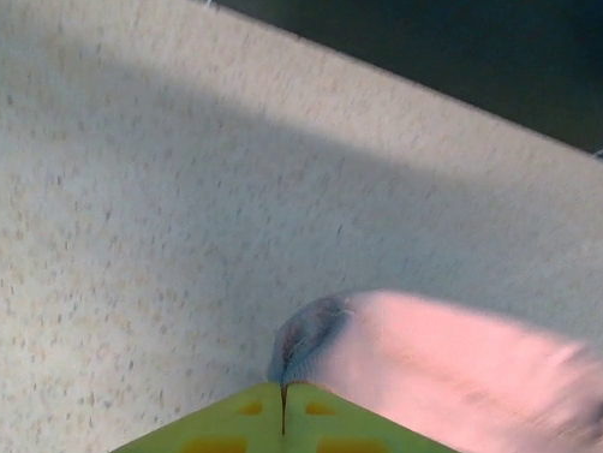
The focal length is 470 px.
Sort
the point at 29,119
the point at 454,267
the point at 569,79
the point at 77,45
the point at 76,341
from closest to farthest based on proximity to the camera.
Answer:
the point at 76,341 → the point at 29,119 → the point at 77,45 → the point at 454,267 → the point at 569,79

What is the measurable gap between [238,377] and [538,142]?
1.468 feet

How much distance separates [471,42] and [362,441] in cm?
43.6

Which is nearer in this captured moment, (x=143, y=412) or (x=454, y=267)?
(x=143, y=412)

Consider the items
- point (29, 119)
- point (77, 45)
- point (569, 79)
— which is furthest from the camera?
point (569, 79)

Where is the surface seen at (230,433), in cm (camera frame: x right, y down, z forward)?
(-1.1, 3.2, 7.0)

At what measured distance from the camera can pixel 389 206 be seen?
0.41 meters

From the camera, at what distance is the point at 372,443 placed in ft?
0.23

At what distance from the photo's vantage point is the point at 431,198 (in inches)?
17.37

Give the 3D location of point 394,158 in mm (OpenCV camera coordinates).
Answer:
(85, -62, 436)

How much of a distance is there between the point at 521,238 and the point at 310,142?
0.813ft

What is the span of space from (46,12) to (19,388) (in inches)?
9.95

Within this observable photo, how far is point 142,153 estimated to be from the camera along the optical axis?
0.32m

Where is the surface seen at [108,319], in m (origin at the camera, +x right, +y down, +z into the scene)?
(-0.117, 0.056, 0.277)

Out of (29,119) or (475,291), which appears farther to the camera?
(475,291)

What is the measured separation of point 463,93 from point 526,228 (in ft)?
0.51

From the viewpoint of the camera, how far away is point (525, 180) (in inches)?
20.41

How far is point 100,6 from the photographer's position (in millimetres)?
343

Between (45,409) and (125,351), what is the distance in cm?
5.2

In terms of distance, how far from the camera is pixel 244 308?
12.60 inches

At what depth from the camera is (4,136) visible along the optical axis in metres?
0.28

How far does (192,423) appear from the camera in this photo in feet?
0.24

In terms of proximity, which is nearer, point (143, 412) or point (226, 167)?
point (143, 412)
